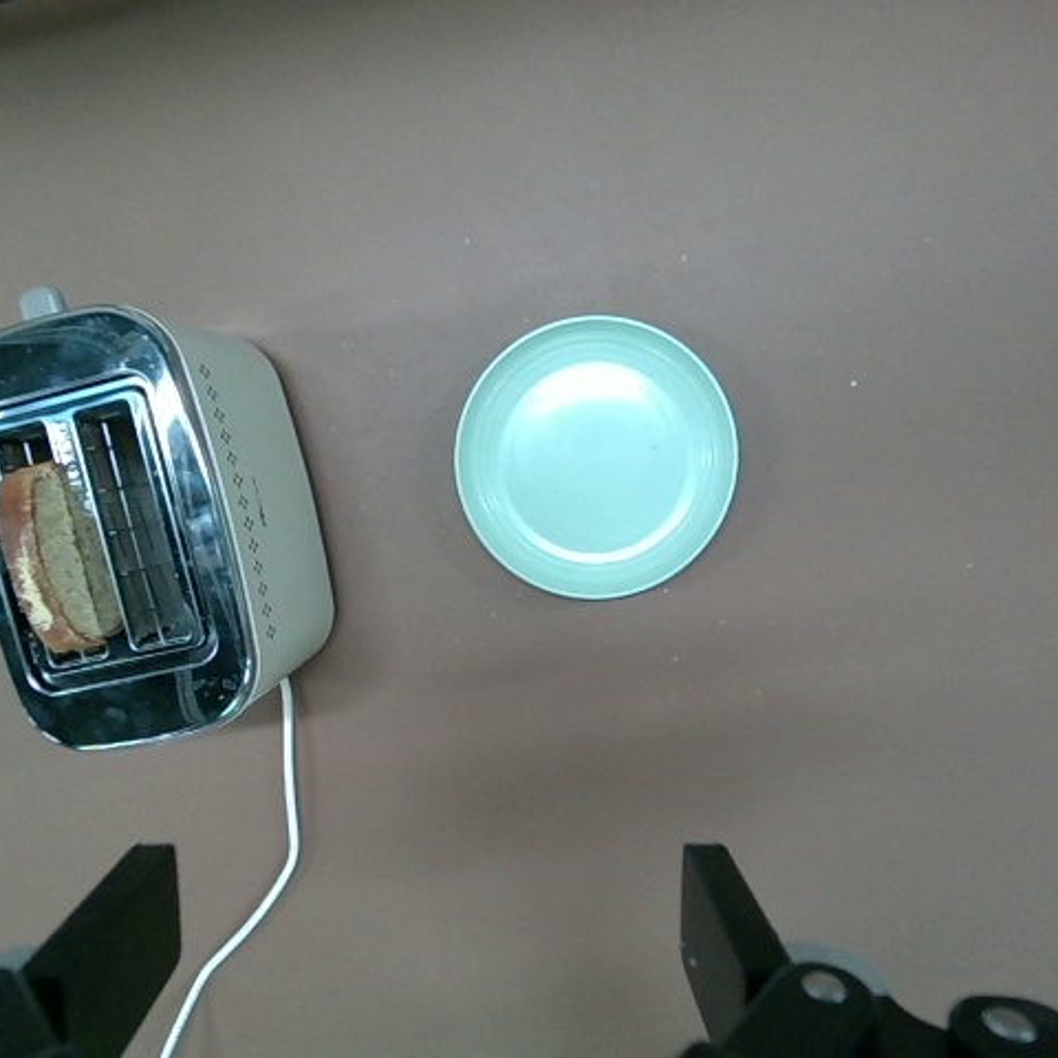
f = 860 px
Question: How wide must the gripper open to fit around the mint-green plate (centimeters)? Round it. Format: JSON
Answer: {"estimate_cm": 20}

Question: Range to the mint-green plate (centimeters)? Round it. Format: JSON
Answer: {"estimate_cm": 62}

Question: The slice: how long (centimeters)? Round it. Format: JSON
Answer: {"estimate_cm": 10}

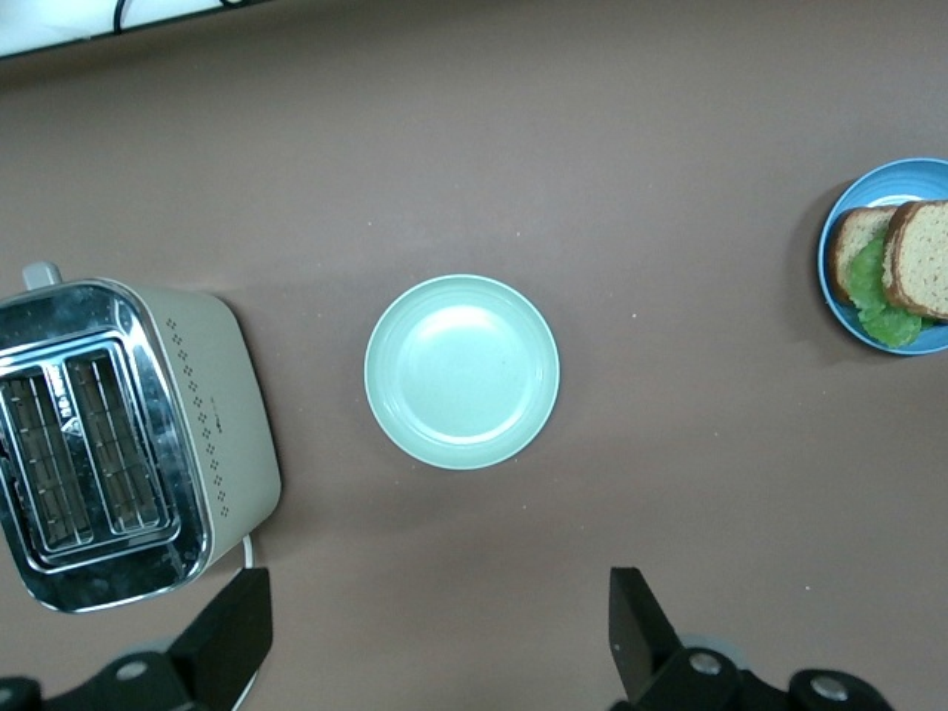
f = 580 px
Question: Range to the slice located at <856, 225> (centimeters)? Round it. Format: JSON
Answer: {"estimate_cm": 58}

